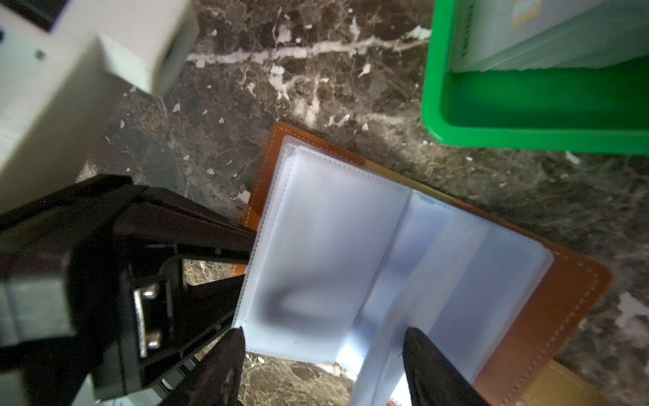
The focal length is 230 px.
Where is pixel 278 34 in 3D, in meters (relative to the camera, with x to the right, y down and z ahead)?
(-0.026, -0.098, 0.134)

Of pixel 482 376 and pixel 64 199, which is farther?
pixel 482 376

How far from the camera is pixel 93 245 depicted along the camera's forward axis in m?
0.062

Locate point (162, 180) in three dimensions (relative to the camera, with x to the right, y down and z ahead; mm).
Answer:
(-128, -23, 182)

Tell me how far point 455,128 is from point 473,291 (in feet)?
0.227

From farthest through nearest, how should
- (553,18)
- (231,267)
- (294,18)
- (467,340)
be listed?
1. (231,267)
2. (294,18)
3. (467,340)
4. (553,18)

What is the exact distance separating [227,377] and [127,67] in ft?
0.316

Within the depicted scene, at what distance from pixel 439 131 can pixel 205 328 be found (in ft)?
0.380

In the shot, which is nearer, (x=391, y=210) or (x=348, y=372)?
(x=391, y=210)

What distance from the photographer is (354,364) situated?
0.404ft

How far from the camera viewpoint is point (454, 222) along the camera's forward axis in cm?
10.0

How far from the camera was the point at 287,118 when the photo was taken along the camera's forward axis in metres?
0.136

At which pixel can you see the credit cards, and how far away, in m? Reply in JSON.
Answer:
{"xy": [548, 31], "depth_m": 0.069}

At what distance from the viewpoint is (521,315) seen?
0.322 feet

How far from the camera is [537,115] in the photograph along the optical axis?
0.092 meters

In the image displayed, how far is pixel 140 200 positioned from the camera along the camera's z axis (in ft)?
0.308

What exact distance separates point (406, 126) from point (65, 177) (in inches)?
5.63

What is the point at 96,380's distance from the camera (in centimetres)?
7.7
